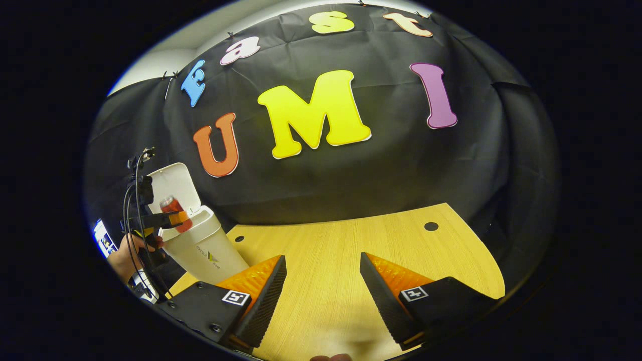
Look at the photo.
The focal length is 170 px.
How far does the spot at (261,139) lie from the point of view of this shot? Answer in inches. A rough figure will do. About 22 inches.
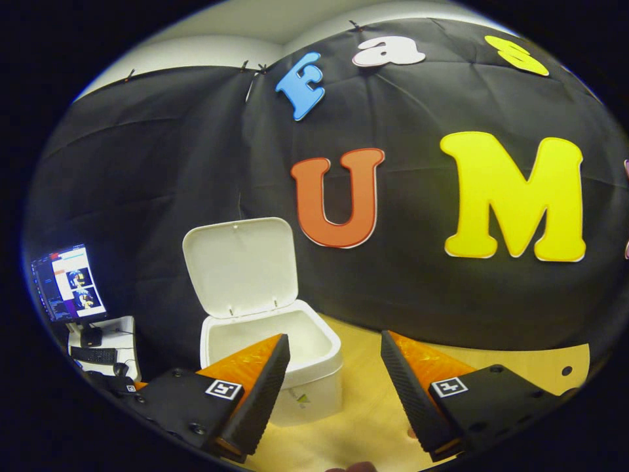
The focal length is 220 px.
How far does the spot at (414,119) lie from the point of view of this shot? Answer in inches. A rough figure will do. About 15 inches.
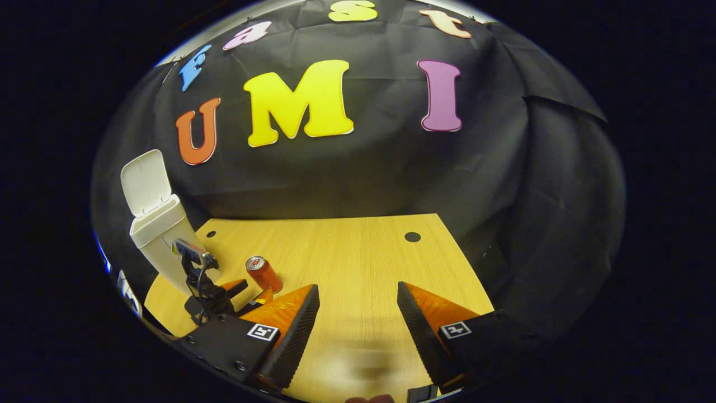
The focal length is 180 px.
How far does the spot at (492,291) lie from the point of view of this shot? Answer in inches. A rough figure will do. About 22 inches.
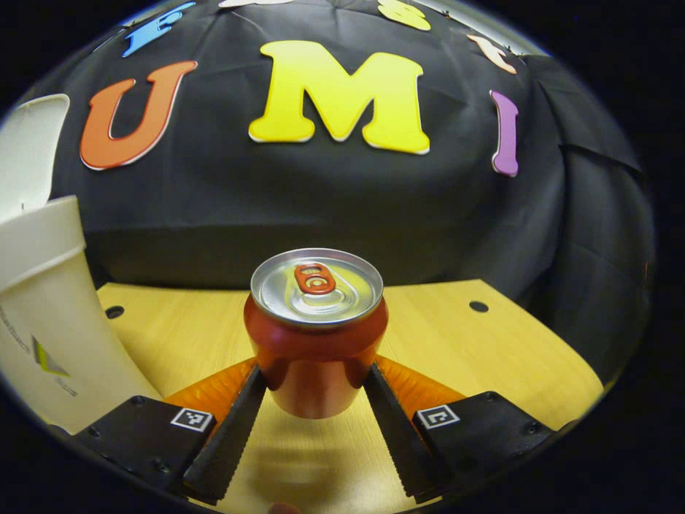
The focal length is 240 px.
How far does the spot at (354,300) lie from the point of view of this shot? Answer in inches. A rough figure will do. About 4 inches.
